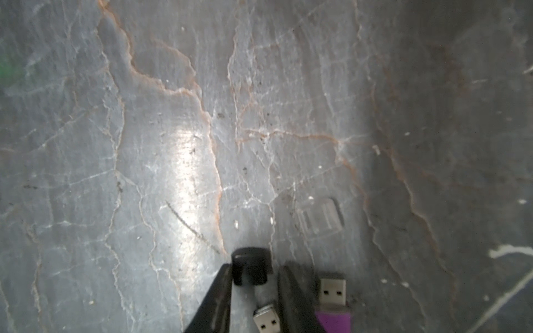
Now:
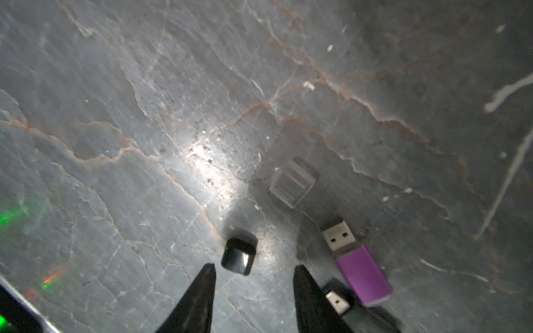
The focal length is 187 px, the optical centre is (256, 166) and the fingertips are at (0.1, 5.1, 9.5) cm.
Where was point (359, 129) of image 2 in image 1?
[395, 209]
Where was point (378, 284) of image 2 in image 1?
out of view
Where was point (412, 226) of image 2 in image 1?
[393, 320]
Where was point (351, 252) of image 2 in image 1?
[334, 313]
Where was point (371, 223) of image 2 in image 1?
[361, 296]
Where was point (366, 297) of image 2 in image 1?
out of view
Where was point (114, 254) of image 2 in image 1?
[92, 177]
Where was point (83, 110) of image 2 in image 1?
[173, 33]
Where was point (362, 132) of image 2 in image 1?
[396, 213]
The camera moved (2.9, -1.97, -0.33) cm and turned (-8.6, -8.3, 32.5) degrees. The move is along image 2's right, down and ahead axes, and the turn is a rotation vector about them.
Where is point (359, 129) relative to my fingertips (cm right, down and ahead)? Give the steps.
Match in image 1: (395, 209)
Lens distortion: small
With the camera's turn undone = (395, 209) rotated by (8.6, 8.3, -32.5) degrees = (436, 85)
Disparity in x = 436 − 359 = 77 px
Pixels from centre = 436 − 256 = 180 px
Depth = (focal length × move right − pixels from centre × move ahead) / disparity = (187 × 2.9 − 180 × (-0.33)) / 77 = (542.3 − (-59.4)) / 77 = 601.7 / 77 = 7.8 cm
Right of the camera = (x − centre x) × depth / focal length = (359 − 256) × 7.8 / 187 = 4.3 cm
Down from the camera = (y − centre y) × depth / focal length = (129 − 166) × 7.8 / 187 = -1.5 cm
Offset = (right, down, depth) − fingertips = (4.3, -1.5, 7.8) − (0.1, 5.1, 9.5) = (4.2, -6.6, -1.7) cm
Between the fingers? no
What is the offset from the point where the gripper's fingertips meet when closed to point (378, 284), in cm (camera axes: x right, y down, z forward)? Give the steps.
Match in image 1: out of view, so can't triangulate
Estimated depth ≈ 9.1 cm
Right of the camera ≈ 6.0 cm
Down from the camera ≈ 5.4 cm
Offset = (right, down, depth) − fingertips = (6.0, 5.4, 9.1) − (0.1, 5.1, 9.5) = (5.9, 0.3, -0.4) cm
Between the fingers? no
